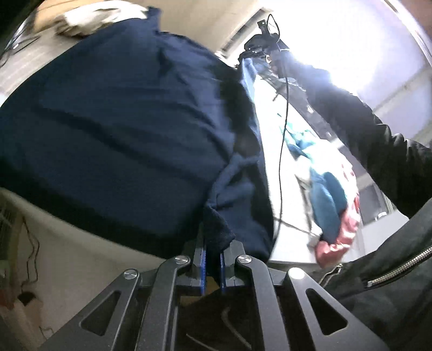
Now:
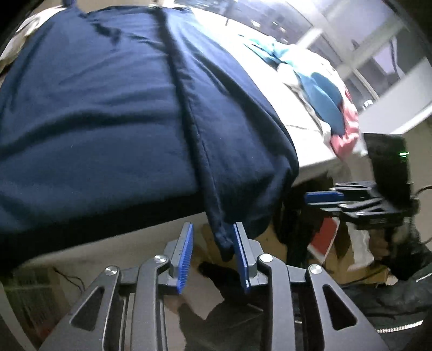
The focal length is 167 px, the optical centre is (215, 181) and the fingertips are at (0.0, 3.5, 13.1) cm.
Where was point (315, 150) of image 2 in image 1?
[294, 250]
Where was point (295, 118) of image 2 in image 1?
[288, 213]
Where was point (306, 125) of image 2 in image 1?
[295, 224]
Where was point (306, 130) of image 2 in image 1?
[292, 228]
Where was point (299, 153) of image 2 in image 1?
[275, 249]
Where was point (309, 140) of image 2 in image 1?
[292, 239]
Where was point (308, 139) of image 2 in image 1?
[291, 237]
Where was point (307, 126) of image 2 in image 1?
[296, 225]
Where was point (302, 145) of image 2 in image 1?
[282, 241]
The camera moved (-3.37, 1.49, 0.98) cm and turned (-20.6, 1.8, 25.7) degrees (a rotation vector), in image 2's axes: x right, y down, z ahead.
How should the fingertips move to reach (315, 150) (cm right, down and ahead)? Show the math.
Match in image 1: (294, 250)
Lens distortion: too large to triangulate
Estimated depth ≈ 25.3 cm
Right of the camera ≈ 17.6 cm
Down from the camera ≈ -5.4 cm
From the fingertips = (right, down, depth) − fingertips = (17.6, -5.4, 25.3) − (0.0, 3.5, 13.1) = (17.6, -8.9, 12.2) cm
Between the fingers? no
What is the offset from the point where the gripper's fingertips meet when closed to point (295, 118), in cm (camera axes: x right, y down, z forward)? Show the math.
Match in image 1: (288, 213)
Lens distortion: too large to triangulate
Estimated depth ≈ 26.6 cm
Right of the camera ≈ 14.8 cm
Down from the camera ≈ -11.7 cm
From the fingertips = (right, down, depth) − fingertips = (14.8, -11.7, 26.6) − (0.0, 3.5, 13.1) = (14.8, -15.2, 13.5) cm
Between the fingers? no
